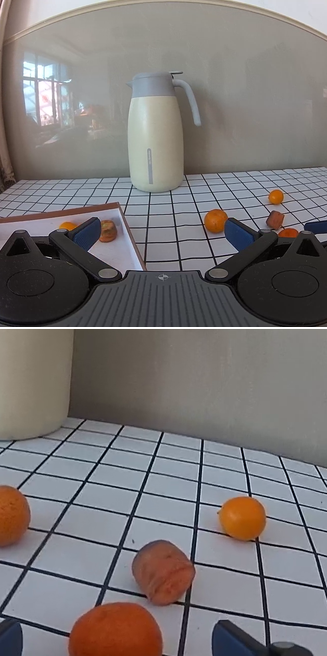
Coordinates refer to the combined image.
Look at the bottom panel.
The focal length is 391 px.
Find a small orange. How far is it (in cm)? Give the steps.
Location: (242, 518)
Endpoints: (242, 496), (242, 541)
Apparent size = 541 - 496 = 45 px
Physical size: about 3.1 cm
Depth = focal length * physical size / apparent size = 391 * 3.1 / 45 = 26.9 cm
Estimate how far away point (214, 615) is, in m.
0.21
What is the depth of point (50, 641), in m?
0.18
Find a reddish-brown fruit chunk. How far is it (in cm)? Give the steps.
Location: (164, 571)
Endpoints: (142, 548), (182, 595)
Apparent size = sqrt((182 - 142)^2 + (595 - 548)^2) = 62 px
Physical size: about 3.4 cm
Depth = focal length * physical size / apparent size = 391 * 3.4 / 62 = 21.4 cm
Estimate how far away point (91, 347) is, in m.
0.44
